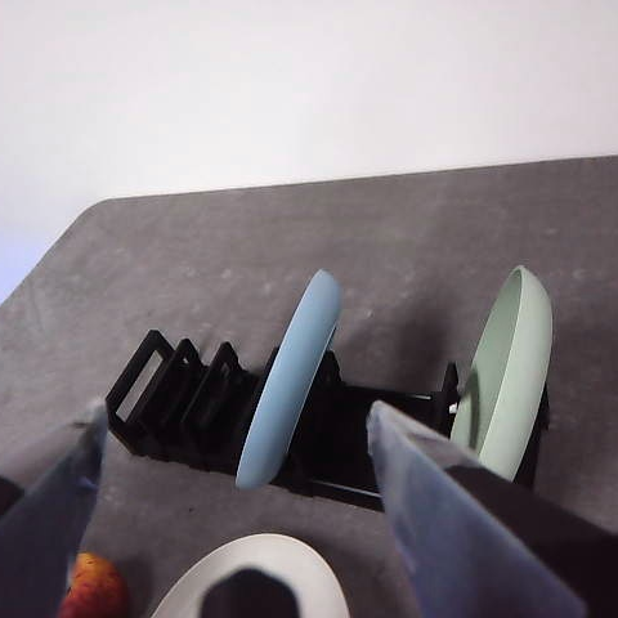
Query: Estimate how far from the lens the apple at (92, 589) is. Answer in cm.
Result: 47.9 cm.
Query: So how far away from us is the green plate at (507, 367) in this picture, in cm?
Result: Somewhere near 32.4 cm.
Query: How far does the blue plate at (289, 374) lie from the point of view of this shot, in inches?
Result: The depth is 15.8 in.
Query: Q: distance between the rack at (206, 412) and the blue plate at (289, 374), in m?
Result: About 0.229 m apart.
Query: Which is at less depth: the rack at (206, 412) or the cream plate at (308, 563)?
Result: The cream plate is in front.
